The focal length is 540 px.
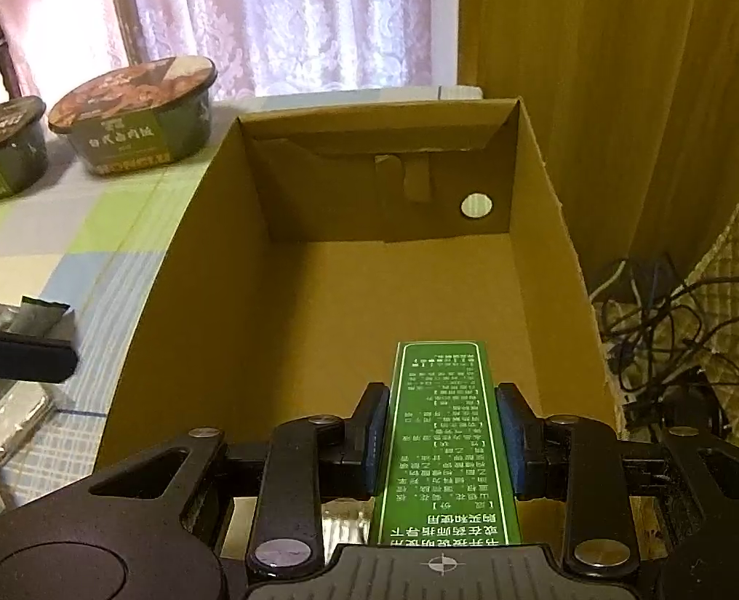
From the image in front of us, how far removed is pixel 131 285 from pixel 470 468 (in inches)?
16.69

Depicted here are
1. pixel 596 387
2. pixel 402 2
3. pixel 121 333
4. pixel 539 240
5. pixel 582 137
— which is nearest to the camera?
pixel 596 387

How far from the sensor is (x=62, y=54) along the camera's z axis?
4.352ft

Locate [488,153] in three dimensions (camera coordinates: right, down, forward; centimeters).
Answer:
(8.7, -10.9, 38.5)

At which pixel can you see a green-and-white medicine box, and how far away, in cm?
(443,438), 11.1 cm

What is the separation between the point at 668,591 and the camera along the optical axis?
0.155 feet

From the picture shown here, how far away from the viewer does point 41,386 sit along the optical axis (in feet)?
1.200

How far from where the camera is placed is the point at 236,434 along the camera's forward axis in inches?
13.68

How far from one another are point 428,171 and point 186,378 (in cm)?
23.1

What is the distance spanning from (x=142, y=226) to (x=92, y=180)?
14.1cm

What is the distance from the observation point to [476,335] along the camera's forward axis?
38.6cm

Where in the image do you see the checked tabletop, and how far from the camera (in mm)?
(43,241), 508 mm

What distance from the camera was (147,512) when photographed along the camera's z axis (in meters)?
0.066

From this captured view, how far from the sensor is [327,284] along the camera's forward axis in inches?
16.98

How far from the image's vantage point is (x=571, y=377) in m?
0.260

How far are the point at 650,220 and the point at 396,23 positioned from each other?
899mm

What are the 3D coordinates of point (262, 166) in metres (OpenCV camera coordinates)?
(-0.084, -0.101, 0.404)

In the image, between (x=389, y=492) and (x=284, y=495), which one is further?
(x=389, y=492)

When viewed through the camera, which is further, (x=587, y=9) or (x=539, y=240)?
(x=587, y=9)
